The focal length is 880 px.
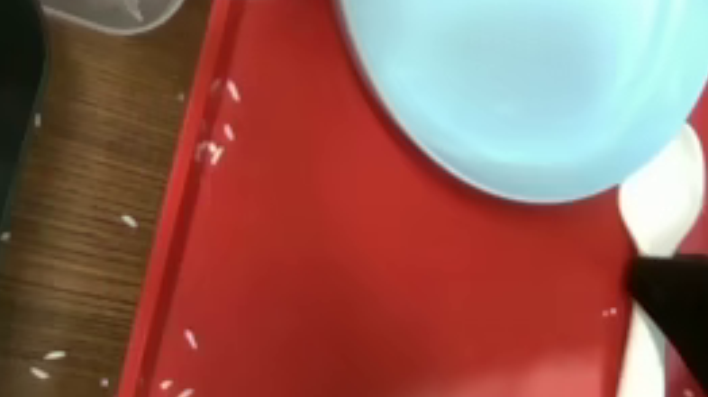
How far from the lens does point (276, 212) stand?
29.1 centimetres

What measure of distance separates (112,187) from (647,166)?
0.214 meters

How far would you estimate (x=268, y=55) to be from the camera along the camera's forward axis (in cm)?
28.6

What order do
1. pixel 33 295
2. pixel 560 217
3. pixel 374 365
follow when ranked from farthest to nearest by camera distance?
pixel 560 217
pixel 374 365
pixel 33 295

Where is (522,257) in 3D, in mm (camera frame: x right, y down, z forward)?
(65, 23, 348)

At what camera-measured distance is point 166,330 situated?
0.898ft

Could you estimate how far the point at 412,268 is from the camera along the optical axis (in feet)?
1.054

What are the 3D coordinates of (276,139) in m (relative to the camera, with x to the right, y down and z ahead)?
(-0.026, -0.020, 0.290)

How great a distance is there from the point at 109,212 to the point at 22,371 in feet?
0.179

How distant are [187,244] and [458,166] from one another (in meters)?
0.102

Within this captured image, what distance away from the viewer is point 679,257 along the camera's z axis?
1.164 feet

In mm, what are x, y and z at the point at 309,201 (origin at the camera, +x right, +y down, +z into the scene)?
(-16, 1, 298)

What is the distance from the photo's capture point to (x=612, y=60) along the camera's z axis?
0.362m

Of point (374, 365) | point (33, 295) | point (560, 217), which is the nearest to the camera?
point (33, 295)

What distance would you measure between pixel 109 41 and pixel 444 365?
170 mm

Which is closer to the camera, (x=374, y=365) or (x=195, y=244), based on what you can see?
(x=195, y=244)

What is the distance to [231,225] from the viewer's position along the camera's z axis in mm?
283

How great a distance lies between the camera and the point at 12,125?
22.5 centimetres

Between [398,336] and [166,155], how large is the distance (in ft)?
0.358

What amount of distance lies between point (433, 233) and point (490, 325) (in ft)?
0.152

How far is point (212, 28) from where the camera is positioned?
0.895ft

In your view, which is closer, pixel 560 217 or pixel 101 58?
pixel 101 58
